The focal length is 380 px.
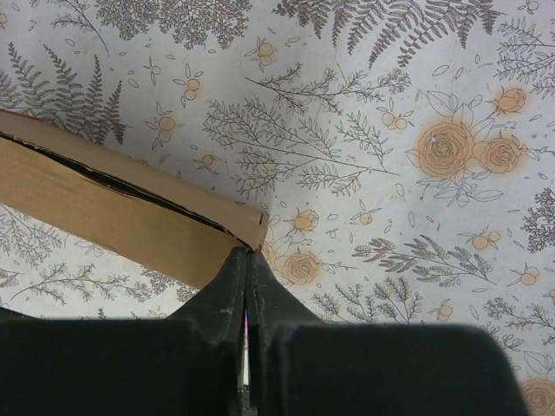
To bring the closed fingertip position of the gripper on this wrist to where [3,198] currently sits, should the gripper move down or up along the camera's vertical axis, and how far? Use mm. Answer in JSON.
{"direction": "up", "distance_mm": 25}

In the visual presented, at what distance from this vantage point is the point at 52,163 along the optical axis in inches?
6.39

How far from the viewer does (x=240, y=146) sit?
29.3cm

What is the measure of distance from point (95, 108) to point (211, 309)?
265 millimetres

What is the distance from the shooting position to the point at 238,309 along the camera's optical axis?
8.7 centimetres

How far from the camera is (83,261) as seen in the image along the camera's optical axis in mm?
308

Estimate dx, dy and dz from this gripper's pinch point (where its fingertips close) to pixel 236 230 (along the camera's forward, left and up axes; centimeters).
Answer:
(1.4, 0.6, 1.0)

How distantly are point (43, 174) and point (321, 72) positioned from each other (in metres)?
0.20

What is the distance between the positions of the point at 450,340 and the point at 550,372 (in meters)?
0.37

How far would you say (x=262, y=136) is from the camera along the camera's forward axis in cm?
29.2

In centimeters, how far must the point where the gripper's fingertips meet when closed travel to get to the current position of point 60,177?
9.4

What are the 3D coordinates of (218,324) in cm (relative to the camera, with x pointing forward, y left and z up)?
(7.6, 1.2, -2.4)

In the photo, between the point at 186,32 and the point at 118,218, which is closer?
the point at 118,218

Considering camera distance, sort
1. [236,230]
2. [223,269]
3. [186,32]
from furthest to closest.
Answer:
[186,32] > [236,230] > [223,269]

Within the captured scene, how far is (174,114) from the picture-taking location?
29.1 cm

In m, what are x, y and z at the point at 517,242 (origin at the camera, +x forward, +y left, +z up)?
(0.300, -0.183, -0.026)

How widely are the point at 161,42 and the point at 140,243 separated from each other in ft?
0.61

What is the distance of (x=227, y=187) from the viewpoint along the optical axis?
298 millimetres

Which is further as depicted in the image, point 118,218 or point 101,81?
point 101,81

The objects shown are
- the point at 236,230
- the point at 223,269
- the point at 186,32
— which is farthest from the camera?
the point at 186,32

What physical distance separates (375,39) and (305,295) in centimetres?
20.3

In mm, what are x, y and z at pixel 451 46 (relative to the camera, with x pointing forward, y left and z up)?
(281, -125, 117)

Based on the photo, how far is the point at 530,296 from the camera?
30.6 centimetres

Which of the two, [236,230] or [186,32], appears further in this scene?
[186,32]

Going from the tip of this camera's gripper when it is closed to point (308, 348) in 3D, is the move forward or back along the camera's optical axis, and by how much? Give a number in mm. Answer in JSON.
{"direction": "back", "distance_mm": 116}

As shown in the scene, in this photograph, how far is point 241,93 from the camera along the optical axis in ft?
0.94

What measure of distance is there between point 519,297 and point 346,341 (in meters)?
0.33
